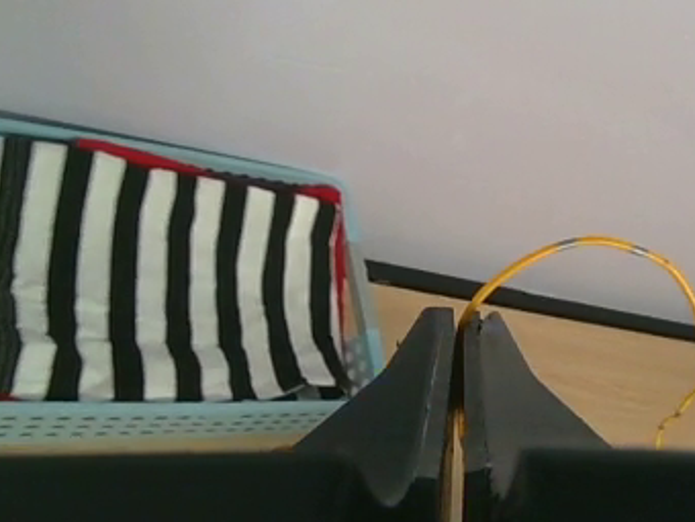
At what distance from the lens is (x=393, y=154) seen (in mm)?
673

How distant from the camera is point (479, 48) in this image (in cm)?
57.5

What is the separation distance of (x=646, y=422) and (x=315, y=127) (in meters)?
0.497

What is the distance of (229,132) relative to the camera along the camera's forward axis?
0.632 m

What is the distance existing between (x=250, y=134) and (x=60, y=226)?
0.155 meters

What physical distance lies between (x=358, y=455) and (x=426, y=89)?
552 mm

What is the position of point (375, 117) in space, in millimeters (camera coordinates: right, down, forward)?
(22, -113, 631)

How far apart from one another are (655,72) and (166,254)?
40.0cm

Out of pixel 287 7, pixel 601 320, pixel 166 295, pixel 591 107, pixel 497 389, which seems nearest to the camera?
pixel 497 389

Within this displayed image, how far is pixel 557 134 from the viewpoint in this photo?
2.181 ft

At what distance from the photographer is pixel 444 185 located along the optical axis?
71.6 centimetres

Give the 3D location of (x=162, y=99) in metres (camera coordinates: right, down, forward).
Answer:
(-0.132, -0.117, 0.597)

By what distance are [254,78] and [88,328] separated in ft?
0.674

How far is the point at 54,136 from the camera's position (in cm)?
58.3

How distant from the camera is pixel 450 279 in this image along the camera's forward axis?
846 mm

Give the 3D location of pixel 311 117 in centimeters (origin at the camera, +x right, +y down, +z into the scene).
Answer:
(-2.6, -11.1, 62.6)

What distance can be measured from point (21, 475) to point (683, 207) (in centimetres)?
82.6

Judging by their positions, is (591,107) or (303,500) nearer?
(303,500)

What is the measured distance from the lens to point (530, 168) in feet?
2.313

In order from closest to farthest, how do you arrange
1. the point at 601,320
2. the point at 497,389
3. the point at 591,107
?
the point at 497,389 < the point at 591,107 < the point at 601,320

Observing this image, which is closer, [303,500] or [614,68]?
[303,500]

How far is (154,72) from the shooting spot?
0.575m

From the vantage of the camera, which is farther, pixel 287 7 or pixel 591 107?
pixel 591 107
